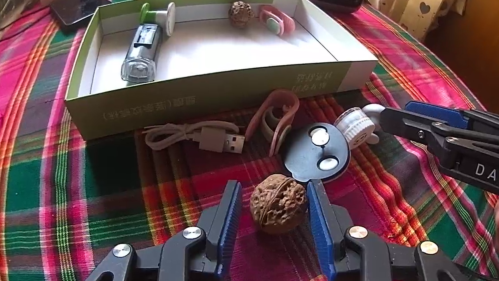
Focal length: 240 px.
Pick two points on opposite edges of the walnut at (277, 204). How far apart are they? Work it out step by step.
Real size ~ 3.0 cm
Edges: (275, 234), (281, 174)
Apparent size = sqrt((281 - 275)**2 + (234 - 174)**2) = 60 px
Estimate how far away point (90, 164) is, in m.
0.114
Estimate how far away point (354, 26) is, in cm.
34.0
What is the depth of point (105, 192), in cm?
10.7
